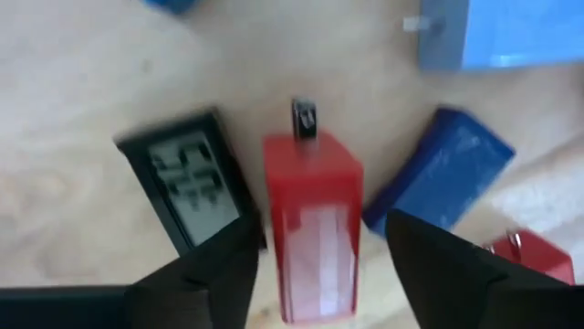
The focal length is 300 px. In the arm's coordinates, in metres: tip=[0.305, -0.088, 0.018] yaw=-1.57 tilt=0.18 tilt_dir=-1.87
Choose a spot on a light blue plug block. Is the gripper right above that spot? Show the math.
Light blue plug block: pixel (485, 35)
Where the gripper would land: (321, 219)
Gap right in the picture ~ 0.051 m
Gap up in the picture ~ 0.062 m
Picture right, in the arm's axes = (cos(yaw), sin(yaw)) = (cos(-1.57), sin(-1.57)) = (0.001, -1.000)
Picture up, in the arm's axes = (-sin(yaw), cos(yaw)) = (1.000, 0.001)
Move = gap right * picture right + gap up * picture up = 0.051 * (0.001, -1.000) + 0.062 * (1.000, 0.001) = (0.062, -0.051) m
New position = tip + move = (0.305, -0.088) + (0.062, -0.051) = (0.367, -0.139) m
Distance to move = sqrt(0.062**2 + (-0.051)**2) = 0.080 m
Lined up (within 0.02 m)? 0.080 >= 0.02, so no
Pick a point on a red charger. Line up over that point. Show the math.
Red charger: pixel (313, 169)
Where the gripper would land: (321, 219)
Gap right in the picture ~ -0.007 m
Gap up in the picture ~ 0.026 m
Picture right, in the arm's axes = (cos(yaw), sin(yaw)) = (cos(-1.57), sin(-1.57)) = (0.001, -1.000)
Picture up, in the arm's axes = (-sin(yaw), cos(yaw)) = (1.000, 0.001)
Move = gap right * picture right + gap up * picture up = -0.007 * (0.001, -1.000) + 0.026 * (1.000, 0.001) = (0.026, 0.007) m
New position = tip + move = (0.305, -0.088) + (0.026, 0.007) = (0.331, -0.081) m
Distance to move = sqrt(0.026**2 + 0.007**2) = 0.027 m
Lined up before the move (within 0.02 m)? 0.027 >= 0.02, so no
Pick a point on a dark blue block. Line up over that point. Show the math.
Dark blue block: pixel (461, 156)
Where the gripper would land: (321, 219)
Gap right in the picture ~ 0.060 m
Gap up in the picture ~ 0.017 m
Picture right, in the arm's axes = (cos(yaw), sin(yaw)) = (cos(-1.57), sin(-1.57)) = (0.001, -1.000)
Picture up, in the arm's axes = (-sin(yaw), cos(yaw)) = (1.000, 0.001)
Move = gap right * picture right + gap up * picture up = 0.060 * (0.001, -1.000) + 0.017 * (1.000, 0.001) = (0.017, -0.060) m
New position = tip + move = (0.305, -0.088) + (0.017, -0.060) = (0.322, -0.148) m
Distance to move = sqrt(0.017**2 + (-0.060)**2) = 0.062 m
Lined up before the move (within 0.02 m)? 0.062 >= 0.02, so no
